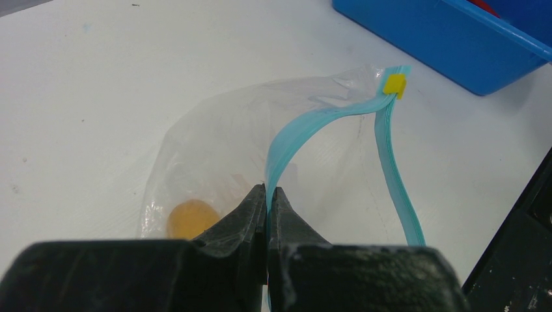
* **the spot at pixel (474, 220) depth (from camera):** 37.9 cm
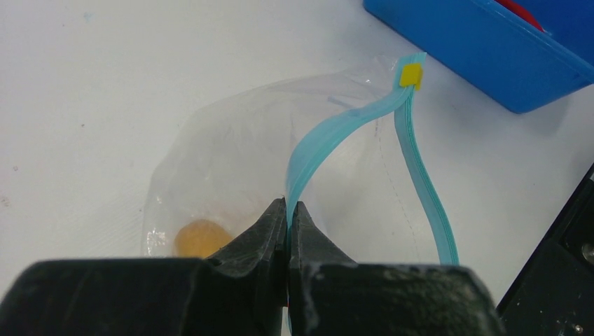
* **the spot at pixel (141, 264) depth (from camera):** 3.4 cm
